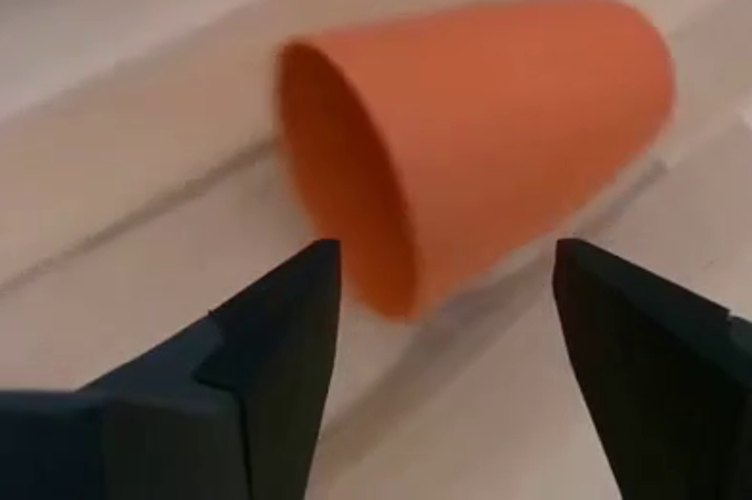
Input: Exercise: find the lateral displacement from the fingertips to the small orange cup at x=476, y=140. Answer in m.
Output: Approximately 0.010 metres to the right.
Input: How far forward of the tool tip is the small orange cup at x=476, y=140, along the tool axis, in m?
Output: Around 0.049 metres to go.
